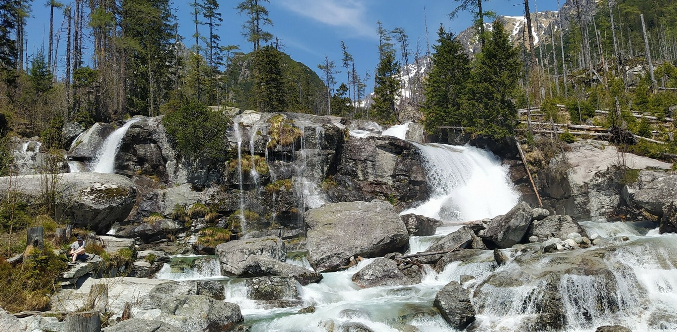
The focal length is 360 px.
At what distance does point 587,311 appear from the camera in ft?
27.7

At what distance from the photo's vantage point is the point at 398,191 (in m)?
23.5

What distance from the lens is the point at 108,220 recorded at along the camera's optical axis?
1539cm

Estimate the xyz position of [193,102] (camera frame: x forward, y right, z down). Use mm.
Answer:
(22203, -8904, -3874)

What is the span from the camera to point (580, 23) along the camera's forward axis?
46.7 metres

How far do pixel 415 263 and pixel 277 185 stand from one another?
35.8 ft

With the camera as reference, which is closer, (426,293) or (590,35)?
(426,293)

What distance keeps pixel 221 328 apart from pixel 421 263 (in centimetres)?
773

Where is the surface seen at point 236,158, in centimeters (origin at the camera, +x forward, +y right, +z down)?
(2234, -631, -45)

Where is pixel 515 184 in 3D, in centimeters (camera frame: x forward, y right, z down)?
(2367, 1154, 123)

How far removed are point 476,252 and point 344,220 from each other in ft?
18.9

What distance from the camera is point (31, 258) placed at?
355 inches

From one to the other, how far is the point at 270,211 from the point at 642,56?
61127mm

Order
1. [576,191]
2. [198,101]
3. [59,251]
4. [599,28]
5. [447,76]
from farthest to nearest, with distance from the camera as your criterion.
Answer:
[599,28] > [447,76] > [198,101] > [576,191] > [59,251]

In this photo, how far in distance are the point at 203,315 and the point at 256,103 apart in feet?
109

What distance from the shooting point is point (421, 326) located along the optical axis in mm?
9070

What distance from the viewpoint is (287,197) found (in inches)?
853

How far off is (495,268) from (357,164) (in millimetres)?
13766

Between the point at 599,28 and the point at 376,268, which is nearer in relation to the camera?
the point at 376,268

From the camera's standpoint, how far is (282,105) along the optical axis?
3538cm

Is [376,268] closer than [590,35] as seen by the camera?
Yes

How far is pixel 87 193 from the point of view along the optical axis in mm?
14578

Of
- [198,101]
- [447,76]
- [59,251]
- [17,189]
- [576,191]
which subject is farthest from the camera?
[447,76]
